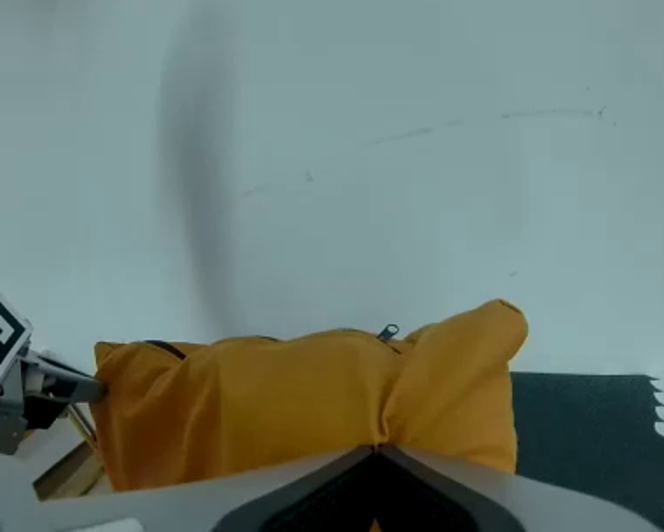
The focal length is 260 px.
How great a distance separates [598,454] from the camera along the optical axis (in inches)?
5.78

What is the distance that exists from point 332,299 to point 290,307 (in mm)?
86

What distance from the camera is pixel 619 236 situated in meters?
0.172

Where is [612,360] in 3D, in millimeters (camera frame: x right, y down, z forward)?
(324, 96, 189)

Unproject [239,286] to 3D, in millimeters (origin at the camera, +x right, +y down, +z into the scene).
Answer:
(-168, 35, 480)

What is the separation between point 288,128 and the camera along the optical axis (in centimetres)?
34.1

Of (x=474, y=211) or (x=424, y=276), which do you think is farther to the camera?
(x=424, y=276)

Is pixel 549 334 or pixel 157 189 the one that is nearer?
pixel 549 334

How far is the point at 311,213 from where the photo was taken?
0.358 meters

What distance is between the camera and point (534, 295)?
0.765ft

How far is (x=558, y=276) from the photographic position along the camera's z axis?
0.215 meters

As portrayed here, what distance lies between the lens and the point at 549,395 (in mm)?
215

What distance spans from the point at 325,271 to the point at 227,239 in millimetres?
199

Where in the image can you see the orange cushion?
(297, 400)

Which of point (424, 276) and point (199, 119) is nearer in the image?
point (424, 276)

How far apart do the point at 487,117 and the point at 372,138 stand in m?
0.123

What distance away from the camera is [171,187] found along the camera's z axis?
0.507 m

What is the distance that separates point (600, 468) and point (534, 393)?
118 millimetres
